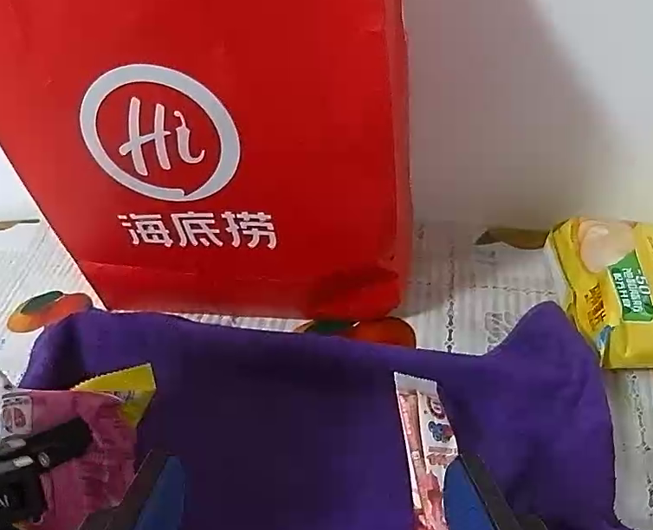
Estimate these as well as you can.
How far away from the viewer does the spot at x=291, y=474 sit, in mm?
about 269 millimeters

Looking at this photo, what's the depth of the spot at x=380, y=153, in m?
about 0.241 meters

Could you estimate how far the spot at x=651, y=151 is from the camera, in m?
about 0.331 meters

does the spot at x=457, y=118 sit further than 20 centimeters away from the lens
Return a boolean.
true

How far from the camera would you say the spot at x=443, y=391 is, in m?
about 0.275 meters

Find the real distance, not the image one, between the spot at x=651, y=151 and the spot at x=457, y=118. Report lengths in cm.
about 14.8 centimeters

